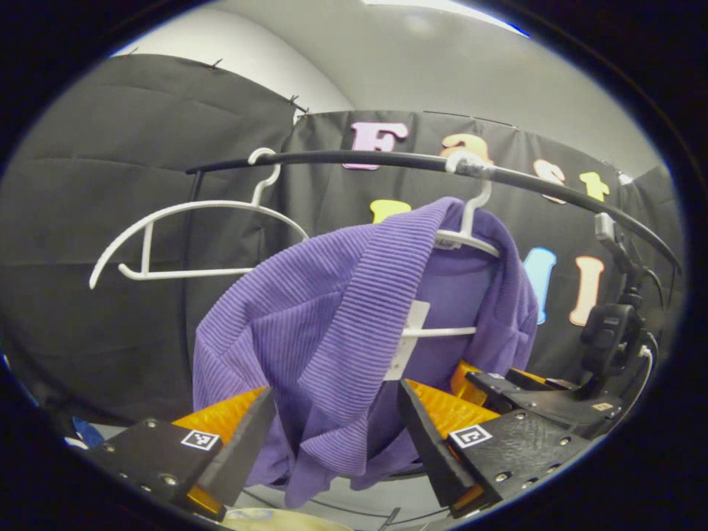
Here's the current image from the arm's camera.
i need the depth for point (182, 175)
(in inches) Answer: 26.3 inches
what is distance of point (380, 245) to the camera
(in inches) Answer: 5.7 inches
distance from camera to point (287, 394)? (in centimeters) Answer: 15.5 centimeters
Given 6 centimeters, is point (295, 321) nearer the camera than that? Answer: nope
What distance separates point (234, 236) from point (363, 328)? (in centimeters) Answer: 94.6 centimeters
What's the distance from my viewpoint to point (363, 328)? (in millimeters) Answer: 131 millimeters
